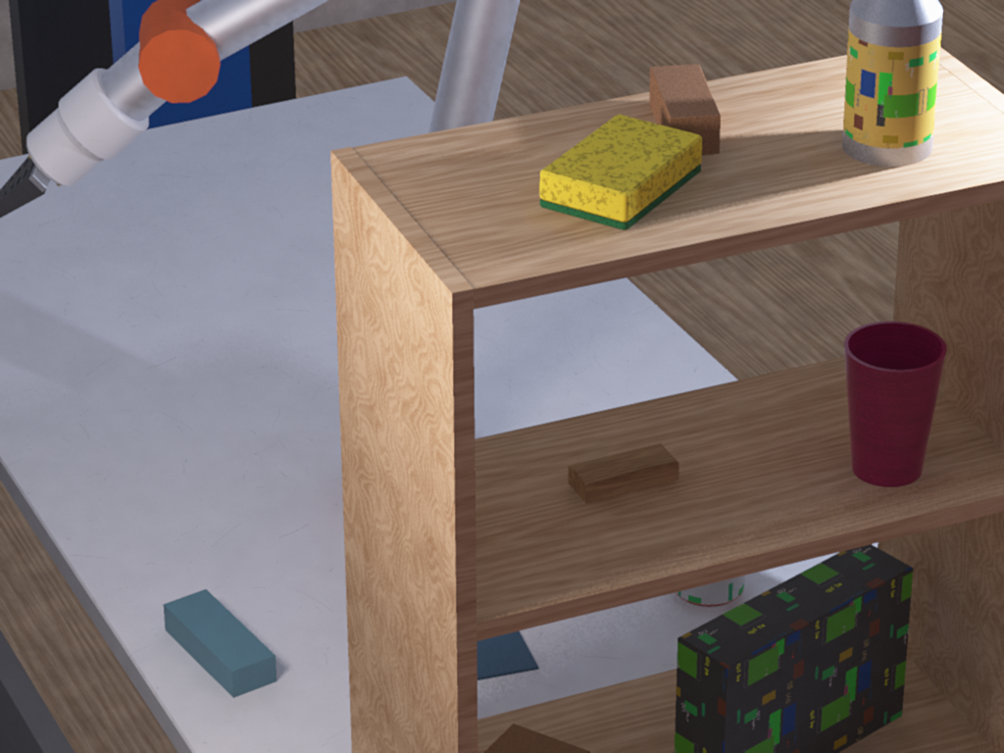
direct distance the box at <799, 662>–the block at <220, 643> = 53 centimetres.
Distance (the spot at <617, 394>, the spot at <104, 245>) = 64 centimetres.
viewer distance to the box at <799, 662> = 254 centimetres.
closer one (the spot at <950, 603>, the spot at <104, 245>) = The spot at <950, 603>.
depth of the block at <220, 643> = 275 centimetres.
